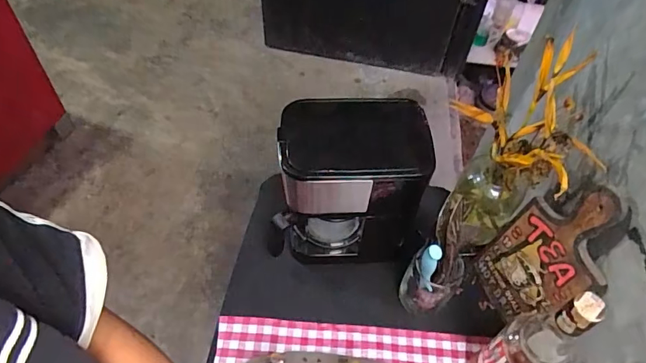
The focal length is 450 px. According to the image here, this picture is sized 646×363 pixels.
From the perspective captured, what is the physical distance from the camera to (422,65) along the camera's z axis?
2340 millimetres

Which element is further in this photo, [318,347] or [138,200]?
[138,200]

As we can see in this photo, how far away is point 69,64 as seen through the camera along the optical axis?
1.985 meters

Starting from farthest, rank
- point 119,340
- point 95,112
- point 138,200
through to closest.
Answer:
1. point 95,112
2. point 138,200
3. point 119,340

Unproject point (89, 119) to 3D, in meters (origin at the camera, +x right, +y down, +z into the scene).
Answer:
(-0.925, -0.246, 1.831)

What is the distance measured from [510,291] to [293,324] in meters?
0.340

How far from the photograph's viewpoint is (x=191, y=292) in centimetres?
150.3

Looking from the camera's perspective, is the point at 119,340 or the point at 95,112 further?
the point at 95,112

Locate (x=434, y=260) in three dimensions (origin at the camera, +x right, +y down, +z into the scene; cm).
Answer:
(14.1, 10.0, 55.6)

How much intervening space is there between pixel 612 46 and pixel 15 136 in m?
1.774

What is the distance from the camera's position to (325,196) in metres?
0.605

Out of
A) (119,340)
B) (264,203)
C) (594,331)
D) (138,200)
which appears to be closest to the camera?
(119,340)

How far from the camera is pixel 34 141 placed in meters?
1.646

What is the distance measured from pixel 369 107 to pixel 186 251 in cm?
114.9

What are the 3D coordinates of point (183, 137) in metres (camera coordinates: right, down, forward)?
(-0.565, -0.181, 1.852)

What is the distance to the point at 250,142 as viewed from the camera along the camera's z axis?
1.880 m

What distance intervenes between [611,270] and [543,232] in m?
0.098

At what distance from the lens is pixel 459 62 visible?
233.9 cm

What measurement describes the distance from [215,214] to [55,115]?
658 millimetres

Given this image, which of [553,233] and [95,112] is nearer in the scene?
[553,233]

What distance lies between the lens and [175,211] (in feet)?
5.437

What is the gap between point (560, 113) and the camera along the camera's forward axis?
0.684 m

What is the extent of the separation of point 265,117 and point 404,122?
1351mm
